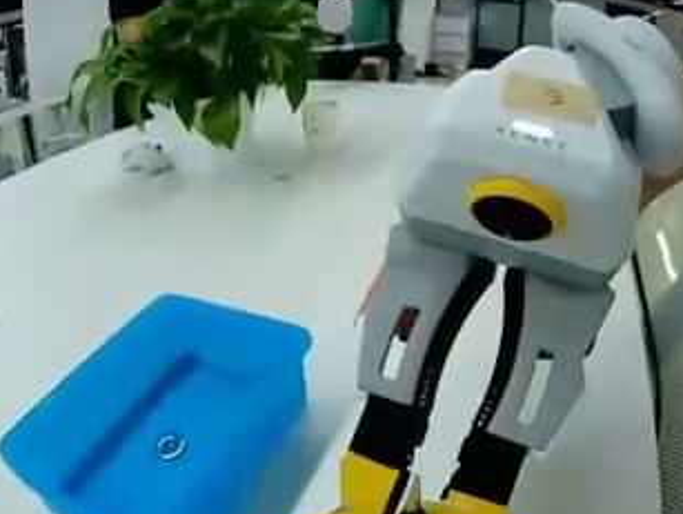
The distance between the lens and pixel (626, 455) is 23.4 cm.
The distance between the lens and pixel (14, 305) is 40.9 cm.
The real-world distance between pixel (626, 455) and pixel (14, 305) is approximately 55.9 cm.
